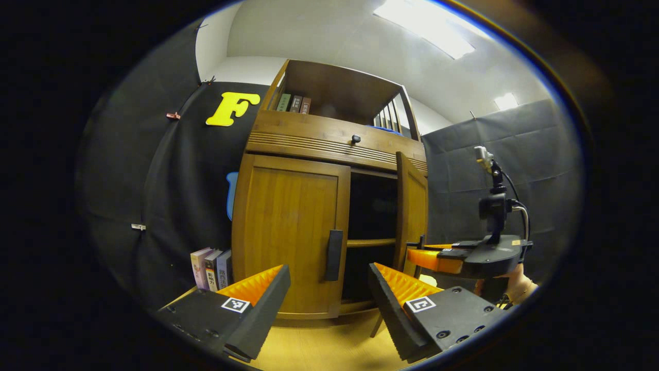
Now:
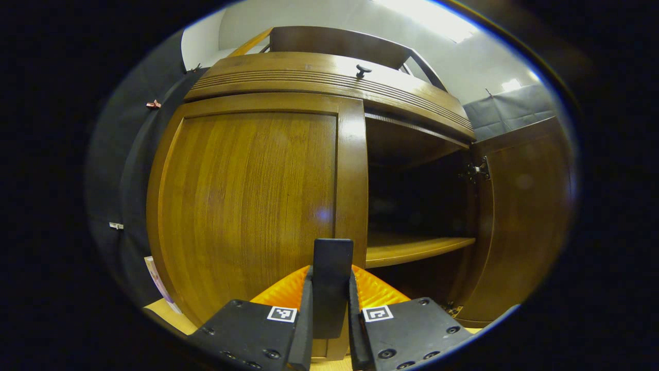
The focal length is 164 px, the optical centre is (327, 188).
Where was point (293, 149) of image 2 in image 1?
[319, 191]
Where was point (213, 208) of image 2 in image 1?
[282, 216]
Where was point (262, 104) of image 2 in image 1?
[303, 166]
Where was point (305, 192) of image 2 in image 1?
[324, 210]
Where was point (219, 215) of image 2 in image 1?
[285, 219]
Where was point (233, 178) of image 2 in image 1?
[292, 203]
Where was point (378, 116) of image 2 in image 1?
[359, 169]
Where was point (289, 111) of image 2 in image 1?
[316, 171]
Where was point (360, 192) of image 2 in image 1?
[346, 210]
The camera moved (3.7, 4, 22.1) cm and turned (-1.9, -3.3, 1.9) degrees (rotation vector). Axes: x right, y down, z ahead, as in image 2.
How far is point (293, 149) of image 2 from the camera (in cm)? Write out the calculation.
Same point in image 1: (319, 191)
Lens distortion: too large to triangulate
Depth by eye ≈ 15.5 cm
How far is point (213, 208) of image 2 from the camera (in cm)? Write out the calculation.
Same point in image 1: (282, 216)
Lens distortion: too large to triangulate
Depth by eye ≈ 13.4 cm
